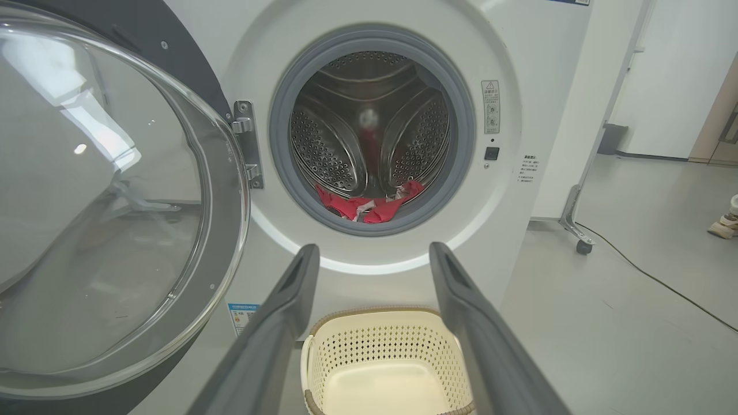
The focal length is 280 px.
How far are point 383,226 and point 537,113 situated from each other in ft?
0.915

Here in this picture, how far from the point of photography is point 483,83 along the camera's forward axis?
371 millimetres

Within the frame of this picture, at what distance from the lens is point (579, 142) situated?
97.7 cm

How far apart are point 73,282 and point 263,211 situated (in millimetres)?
241

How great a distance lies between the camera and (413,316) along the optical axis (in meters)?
0.525

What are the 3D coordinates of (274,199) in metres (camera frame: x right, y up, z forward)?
(-0.146, 0.001, 0.435)

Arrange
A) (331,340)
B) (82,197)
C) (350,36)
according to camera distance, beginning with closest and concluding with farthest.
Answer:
1. (82,197)
2. (350,36)
3. (331,340)

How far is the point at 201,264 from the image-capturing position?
1.028 feet

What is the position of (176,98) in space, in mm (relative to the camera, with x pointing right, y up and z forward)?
(-174, 91, 248)

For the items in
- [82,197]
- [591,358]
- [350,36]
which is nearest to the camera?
[82,197]

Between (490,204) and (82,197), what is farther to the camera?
(490,204)

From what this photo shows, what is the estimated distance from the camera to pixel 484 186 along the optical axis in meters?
0.434

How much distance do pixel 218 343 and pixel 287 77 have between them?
495 millimetres

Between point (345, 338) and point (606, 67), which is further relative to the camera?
point (606, 67)

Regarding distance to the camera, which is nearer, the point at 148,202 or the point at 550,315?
the point at 148,202

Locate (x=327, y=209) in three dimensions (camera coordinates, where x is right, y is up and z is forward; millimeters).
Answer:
(-68, -17, 466)

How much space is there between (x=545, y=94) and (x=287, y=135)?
1.220 ft

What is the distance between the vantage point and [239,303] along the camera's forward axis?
0.502 meters

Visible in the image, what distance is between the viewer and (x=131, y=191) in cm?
25.0

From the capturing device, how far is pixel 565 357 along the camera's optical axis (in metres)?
0.716

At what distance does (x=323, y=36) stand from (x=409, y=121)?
1.214 ft

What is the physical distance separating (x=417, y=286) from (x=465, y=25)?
1.343 ft

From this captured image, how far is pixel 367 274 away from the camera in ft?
1.596
